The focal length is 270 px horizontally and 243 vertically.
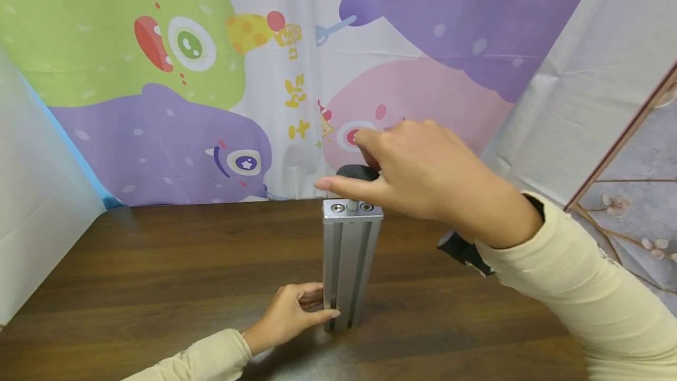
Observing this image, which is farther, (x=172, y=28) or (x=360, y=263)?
(x=172, y=28)

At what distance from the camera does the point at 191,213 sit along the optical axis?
671 millimetres

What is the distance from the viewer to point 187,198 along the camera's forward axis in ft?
2.253

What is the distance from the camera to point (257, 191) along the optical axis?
26.95 inches

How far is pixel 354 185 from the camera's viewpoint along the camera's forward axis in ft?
0.696

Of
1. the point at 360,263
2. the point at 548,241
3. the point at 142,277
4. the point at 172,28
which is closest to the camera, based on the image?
the point at 548,241

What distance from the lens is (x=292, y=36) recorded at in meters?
0.450

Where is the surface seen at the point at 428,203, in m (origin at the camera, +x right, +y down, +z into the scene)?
(0.062, 0.010, 0.189)

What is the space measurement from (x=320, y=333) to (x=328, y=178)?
362 millimetres

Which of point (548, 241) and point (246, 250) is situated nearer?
point (548, 241)

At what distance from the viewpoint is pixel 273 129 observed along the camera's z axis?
56.1 cm

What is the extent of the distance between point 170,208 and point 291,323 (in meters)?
0.516

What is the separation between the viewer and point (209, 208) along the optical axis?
0.692 metres

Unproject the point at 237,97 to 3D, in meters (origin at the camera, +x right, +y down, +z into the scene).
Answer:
(-0.190, -0.190, 0.486)

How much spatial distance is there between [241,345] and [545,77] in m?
0.682

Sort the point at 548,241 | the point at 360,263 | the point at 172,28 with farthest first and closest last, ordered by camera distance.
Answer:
the point at 172,28 → the point at 360,263 → the point at 548,241

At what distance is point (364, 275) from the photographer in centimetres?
34.0

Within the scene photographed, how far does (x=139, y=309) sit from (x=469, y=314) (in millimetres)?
592

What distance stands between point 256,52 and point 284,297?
1.442ft

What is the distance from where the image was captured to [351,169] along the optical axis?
9.86 inches

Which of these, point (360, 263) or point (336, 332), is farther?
point (336, 332)

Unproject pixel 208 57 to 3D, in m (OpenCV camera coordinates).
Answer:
(-0.214, -0.238, 0.428)

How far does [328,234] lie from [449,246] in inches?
4.66
